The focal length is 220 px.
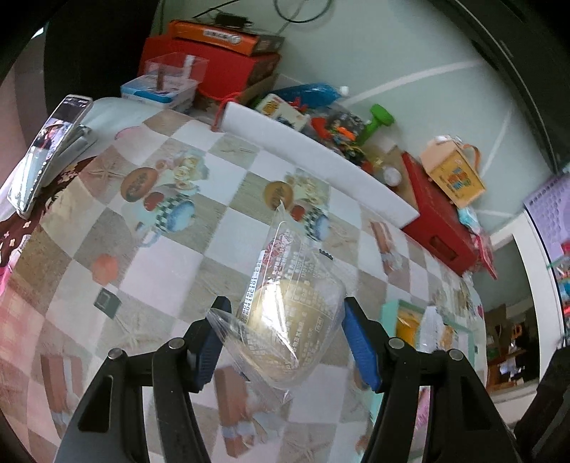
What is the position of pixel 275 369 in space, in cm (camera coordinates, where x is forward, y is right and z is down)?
(9.2, -0.4, 5.9)

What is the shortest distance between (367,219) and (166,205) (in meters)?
0.295

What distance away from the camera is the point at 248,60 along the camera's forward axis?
315mm

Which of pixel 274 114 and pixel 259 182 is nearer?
pixel 259 182

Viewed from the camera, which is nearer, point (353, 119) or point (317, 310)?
point (317, 310)

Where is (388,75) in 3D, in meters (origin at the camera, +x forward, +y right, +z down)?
(0.403, 0.282, -0.456)

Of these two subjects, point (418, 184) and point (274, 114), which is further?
point (418, 184)

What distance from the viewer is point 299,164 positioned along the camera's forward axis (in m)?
0.355

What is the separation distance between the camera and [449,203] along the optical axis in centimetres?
54.2

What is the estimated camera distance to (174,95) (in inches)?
11.79

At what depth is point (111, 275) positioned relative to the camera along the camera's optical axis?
0.502 ft

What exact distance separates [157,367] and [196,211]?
190mm

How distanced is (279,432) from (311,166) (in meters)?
0.375

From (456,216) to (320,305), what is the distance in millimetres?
684

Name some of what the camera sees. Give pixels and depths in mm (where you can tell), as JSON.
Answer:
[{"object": "stand", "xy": [71, 146]}, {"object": "small dark card", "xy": [107, 303], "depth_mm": 141}, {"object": "clear-wrapped round cake", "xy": [289, 321]}]

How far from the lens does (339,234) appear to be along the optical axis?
0.298m

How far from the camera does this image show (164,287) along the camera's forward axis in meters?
0.173

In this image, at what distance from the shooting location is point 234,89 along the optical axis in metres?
0.362
